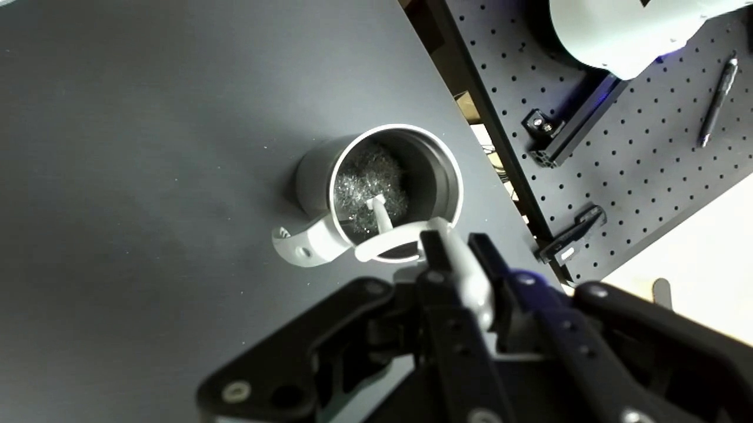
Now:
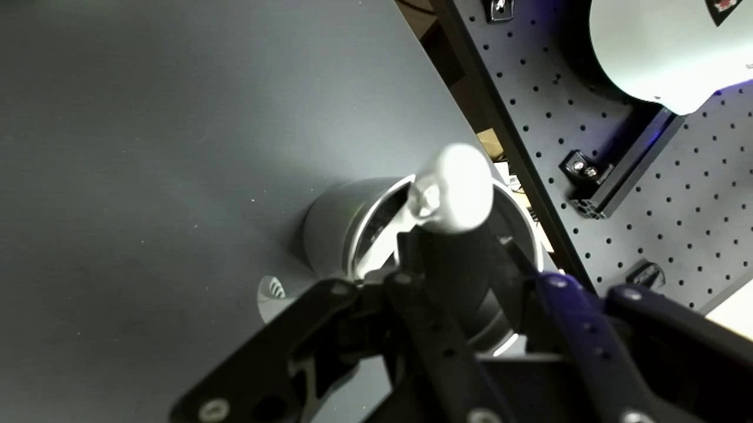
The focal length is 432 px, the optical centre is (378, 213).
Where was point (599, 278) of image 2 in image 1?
[551, 217]
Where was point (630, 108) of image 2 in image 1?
[584, 74]
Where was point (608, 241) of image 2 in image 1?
[561, 186]
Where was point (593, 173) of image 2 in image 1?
[549, 128]
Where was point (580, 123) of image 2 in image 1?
[541, 85]
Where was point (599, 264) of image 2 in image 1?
[552, 205]
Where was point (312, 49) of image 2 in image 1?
[314, 18]
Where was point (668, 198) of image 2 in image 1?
[613, 151]
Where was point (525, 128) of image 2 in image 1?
[493, 89]
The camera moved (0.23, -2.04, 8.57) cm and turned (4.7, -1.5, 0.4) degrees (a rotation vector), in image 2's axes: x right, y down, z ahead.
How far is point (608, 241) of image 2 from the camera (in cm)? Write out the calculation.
Match in image 1: (561, 186)
Lens distortion: small
With the camera's turn undone = (561, 186) rotated by (-4.7, 1.5, -0.4) degrees = (574, 220)
Shift in x = 574 - 608 = -34 px
Pixels from centre = 574 - 378 = 196 px
Depth = (focal length · move right - pixels from centre · move ahead) / shift = (432 · 0.23 - 196 · 8.57) / (-34) = (99.36 - 1679.72) / (-34) = -1580.36 / (-34) = 46.5 cm
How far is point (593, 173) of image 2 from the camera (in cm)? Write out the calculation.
Match in image 1: (549, 128)
Lens distortion: small
With the camera's turn undone = (549, 128) rotated by (-4.7, 1.5, -0.4) degrees = (559, 162)
Shift in x = 559 - 593 = -34 px
Pixels from centre = 559 - 378 = 181 px
Depth = (focal length · move right - pixels from centre · move ahead) / shift = (432 · 0.23 - 181 · 8.57) / (-34) = (99.36 - 1551.17) / (-34) = -1451.81 / (-34) = 42.7 cm
